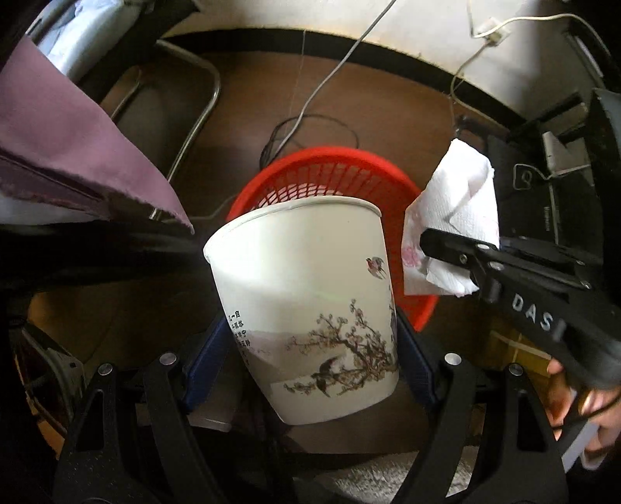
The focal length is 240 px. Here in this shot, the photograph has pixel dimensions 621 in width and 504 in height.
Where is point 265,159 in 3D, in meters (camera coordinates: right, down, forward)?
(-0.126, -0.244, 0.619)

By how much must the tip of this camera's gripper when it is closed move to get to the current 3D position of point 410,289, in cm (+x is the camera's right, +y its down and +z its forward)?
(8.7, 0.1, 6.3)

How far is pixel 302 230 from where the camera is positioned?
0.283ft

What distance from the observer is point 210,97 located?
2.025ft

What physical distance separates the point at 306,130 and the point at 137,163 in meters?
0.621

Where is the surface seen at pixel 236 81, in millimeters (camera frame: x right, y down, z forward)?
(-246, -554, 627)

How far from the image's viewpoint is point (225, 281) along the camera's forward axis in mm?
95

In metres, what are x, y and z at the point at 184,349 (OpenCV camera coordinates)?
(-0.049, 0.039, 0.077)

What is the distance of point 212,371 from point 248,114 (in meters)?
0.722

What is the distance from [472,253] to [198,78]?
931mm

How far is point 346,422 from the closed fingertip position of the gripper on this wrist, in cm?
68.7

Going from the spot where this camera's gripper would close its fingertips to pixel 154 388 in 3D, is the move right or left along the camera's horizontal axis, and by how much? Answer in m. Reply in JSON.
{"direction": "left", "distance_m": 0.049}

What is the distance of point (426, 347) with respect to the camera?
0.079 meters

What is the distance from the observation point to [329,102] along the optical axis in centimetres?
64.7

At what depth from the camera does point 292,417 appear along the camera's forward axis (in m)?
0.078

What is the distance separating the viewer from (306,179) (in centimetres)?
23.9

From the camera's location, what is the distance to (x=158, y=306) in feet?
1.925

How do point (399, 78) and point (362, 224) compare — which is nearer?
point (362, 224)

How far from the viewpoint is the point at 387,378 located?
0.082m

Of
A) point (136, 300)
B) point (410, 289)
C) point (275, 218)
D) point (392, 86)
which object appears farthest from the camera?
point (392, 86)

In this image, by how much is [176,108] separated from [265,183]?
0.708 metres

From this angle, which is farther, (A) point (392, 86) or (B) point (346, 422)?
(A) point (392, 86)

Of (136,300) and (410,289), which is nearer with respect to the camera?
(410,289)

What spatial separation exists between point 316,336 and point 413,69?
94.5 cm

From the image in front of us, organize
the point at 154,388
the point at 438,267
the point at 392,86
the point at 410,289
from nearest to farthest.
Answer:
the point at 154,388 → the point at 438,267 → the point at 410,289 → the point at 392,86

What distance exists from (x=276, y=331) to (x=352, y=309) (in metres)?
0.029

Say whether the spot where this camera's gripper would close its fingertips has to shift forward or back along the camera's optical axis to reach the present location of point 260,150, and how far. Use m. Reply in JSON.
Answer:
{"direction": "forward", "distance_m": 0.489}
